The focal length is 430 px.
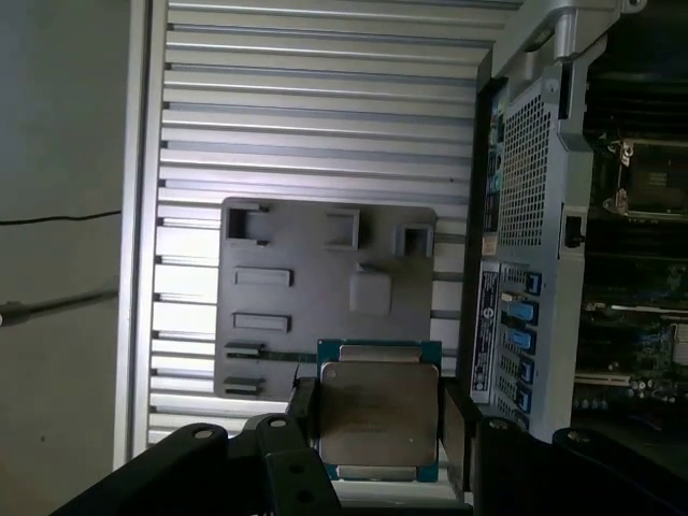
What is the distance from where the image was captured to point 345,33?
429 mm

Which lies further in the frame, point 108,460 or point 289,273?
point 108,460

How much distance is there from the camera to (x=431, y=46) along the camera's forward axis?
427 mm

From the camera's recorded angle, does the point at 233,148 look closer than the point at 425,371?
No

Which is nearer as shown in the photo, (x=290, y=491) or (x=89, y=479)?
(x=290, y=491)

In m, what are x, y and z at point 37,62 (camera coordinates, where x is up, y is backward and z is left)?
(0.605, -1.269, 0.929)

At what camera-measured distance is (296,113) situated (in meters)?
0.433

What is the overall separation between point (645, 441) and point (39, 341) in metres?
1.514

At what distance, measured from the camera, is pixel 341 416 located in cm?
15.5

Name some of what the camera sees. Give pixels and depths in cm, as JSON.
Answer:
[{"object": "cpu", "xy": [377, 404], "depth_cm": 15.5}]

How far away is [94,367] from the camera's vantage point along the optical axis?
128.8 centimetres

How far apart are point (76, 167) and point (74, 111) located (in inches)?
6.64

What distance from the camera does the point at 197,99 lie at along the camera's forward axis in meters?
0.435

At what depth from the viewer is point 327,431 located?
156mm

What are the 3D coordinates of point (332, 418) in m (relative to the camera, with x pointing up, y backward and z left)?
(-0.057, -0.155, 0.004)

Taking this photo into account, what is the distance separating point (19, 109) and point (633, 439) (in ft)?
5.438

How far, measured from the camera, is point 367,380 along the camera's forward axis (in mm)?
155

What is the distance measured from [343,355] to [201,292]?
32.2 cm
